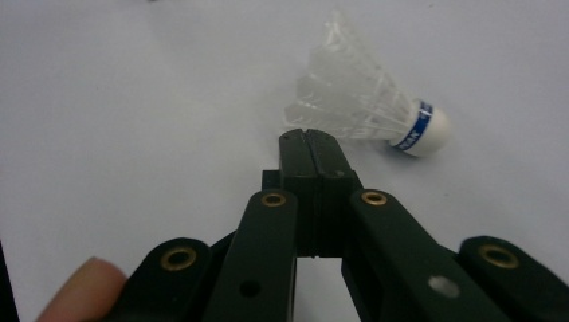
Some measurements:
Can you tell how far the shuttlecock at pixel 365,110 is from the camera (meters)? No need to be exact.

0.13 m

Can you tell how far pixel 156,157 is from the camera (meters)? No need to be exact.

0.16 m

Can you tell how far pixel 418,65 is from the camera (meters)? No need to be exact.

0.19 m

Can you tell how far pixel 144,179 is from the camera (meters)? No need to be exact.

0.15 m

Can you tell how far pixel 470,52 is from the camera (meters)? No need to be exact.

0.19 m

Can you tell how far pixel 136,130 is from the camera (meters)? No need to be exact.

0.17 m

